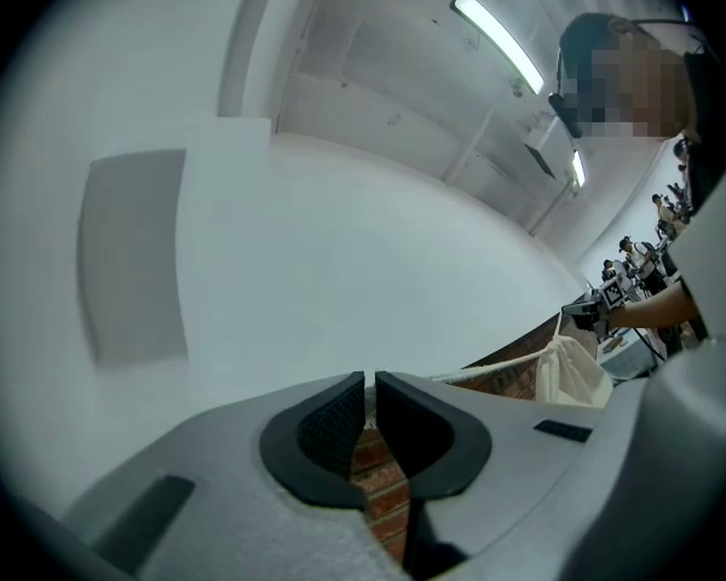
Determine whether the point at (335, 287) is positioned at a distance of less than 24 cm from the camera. No
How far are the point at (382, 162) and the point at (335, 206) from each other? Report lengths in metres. 1.066 m
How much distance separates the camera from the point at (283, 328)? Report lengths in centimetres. Roughly 27.4 cm from the viewpoint.
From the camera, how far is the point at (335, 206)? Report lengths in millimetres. It's roughly 565 mm from the lens.
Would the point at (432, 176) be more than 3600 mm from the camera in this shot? No
